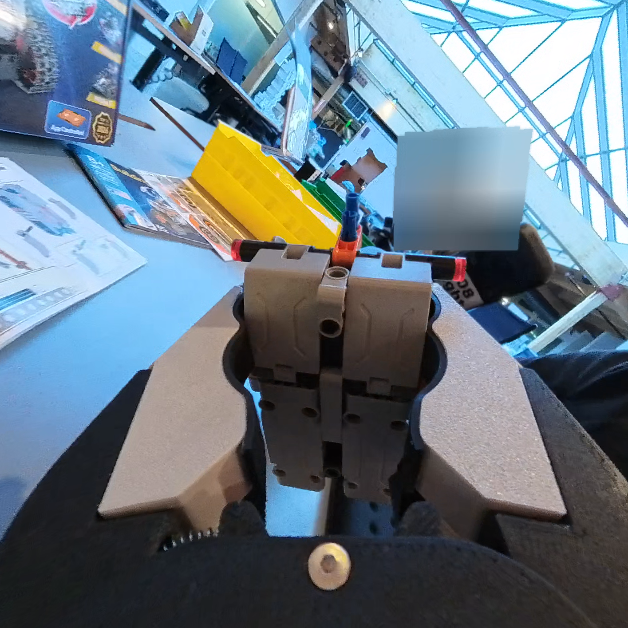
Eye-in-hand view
> Taking depth into account, what's the distance between the yellow bin @ [255, 187] and the grey brick model @ [337, 334]?
A) 555 millimeters
B) 1209 millimeters
C) 2635 millimeters
A) 555 millimeters
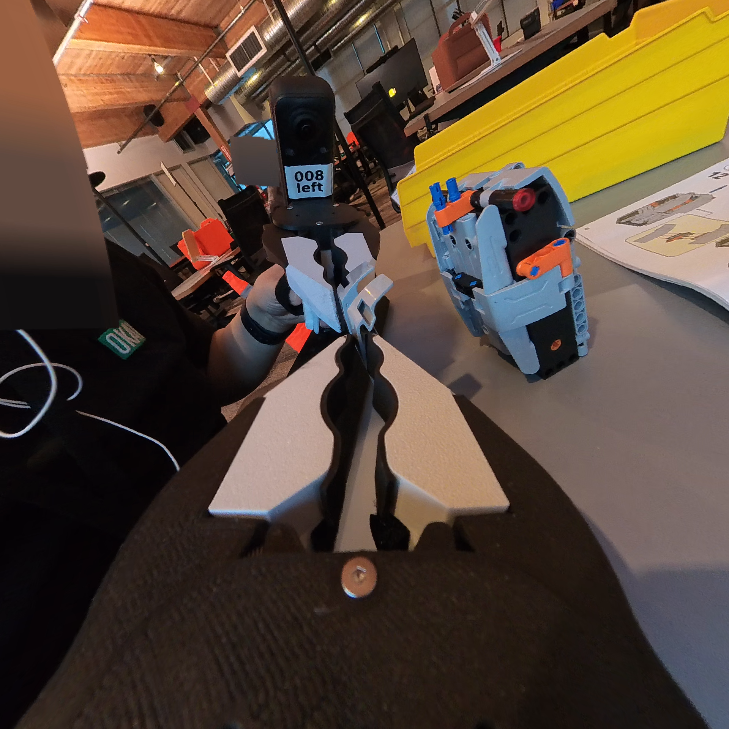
> Taking depth into account, what's the distance between point [272, 268] and the instruction booklet @ [670, 232]?
A) 162 millimeters
B) 316 millimeters
C) 83 millimeters
B) 316 millimeters
